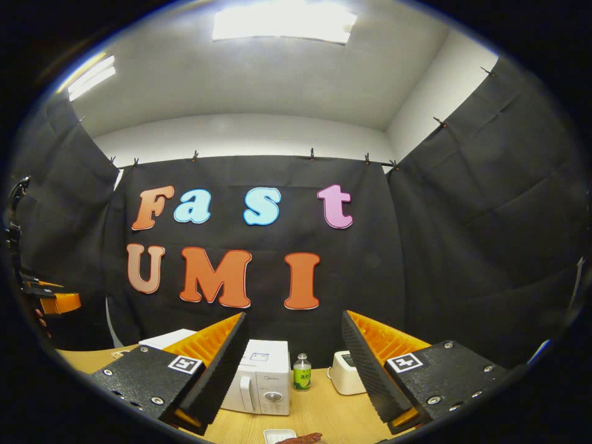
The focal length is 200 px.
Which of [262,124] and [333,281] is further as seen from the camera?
[262,124]

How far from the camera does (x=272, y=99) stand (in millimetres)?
1864

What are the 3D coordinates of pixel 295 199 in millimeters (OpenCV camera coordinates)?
(-1, -134, 1027)

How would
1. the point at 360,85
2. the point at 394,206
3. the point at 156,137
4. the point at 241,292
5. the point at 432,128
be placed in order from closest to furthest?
the point at 241,292 < the point at 394,206 < the point at 432,128 < the point at 360,85 < the point at 156,137

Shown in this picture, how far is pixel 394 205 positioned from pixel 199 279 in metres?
1.206

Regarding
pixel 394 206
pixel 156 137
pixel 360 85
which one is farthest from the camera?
pixel 156 137

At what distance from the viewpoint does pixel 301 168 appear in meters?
1.130

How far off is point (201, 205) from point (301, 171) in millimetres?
602

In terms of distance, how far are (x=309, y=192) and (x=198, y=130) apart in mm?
1827

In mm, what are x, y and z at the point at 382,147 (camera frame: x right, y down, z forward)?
(1050, -1035, 2081)

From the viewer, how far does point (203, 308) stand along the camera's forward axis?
30.24 inches

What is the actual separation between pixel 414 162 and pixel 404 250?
615 millimetres

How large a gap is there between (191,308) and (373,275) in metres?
0.914

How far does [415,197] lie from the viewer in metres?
0.976

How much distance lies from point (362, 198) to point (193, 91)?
7.620 ft

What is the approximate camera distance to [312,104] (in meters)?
1.933

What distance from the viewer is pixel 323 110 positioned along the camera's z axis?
6.637 ft

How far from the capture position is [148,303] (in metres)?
0.727

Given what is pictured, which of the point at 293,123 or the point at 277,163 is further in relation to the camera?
the point at 293,123

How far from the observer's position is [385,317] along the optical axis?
0.801 m

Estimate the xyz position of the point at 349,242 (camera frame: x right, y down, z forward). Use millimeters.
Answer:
(272, 113, 957)

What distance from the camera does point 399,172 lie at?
1.150m

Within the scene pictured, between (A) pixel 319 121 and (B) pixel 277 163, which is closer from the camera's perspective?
(B) pixel 277 163
